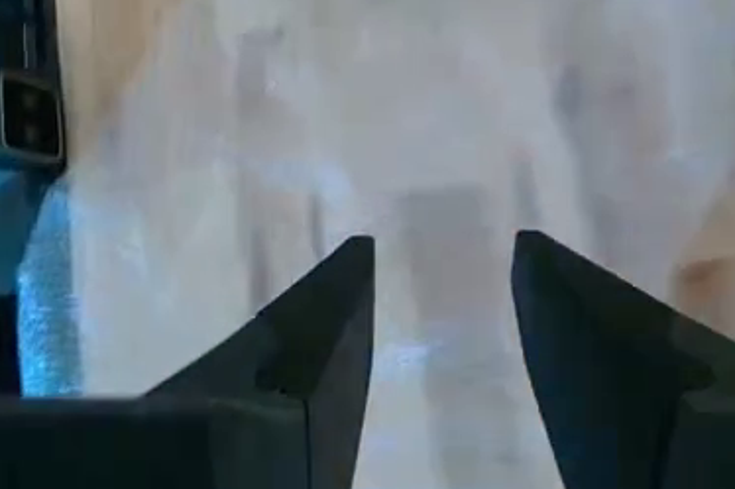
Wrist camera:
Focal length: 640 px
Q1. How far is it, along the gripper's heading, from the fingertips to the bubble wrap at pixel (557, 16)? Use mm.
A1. Something like 250 mm.

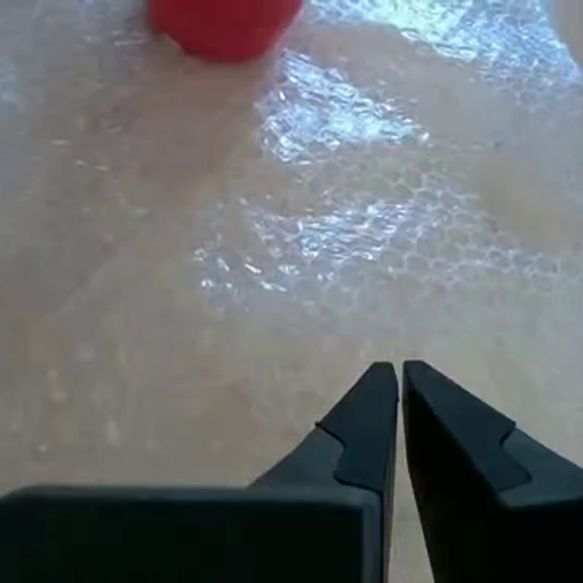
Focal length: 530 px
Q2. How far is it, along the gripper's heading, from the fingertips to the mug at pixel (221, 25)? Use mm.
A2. Something like 140 mm.

